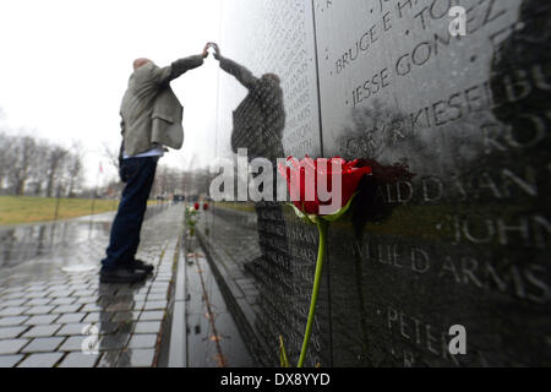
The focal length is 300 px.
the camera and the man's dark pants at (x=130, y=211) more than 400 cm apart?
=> No.
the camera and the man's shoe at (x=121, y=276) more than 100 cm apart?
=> Yes.
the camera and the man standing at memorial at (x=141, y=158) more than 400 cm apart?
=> No.
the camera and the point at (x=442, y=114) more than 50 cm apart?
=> Yes.
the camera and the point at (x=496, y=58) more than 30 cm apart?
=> Yes.
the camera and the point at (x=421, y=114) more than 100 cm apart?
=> No.
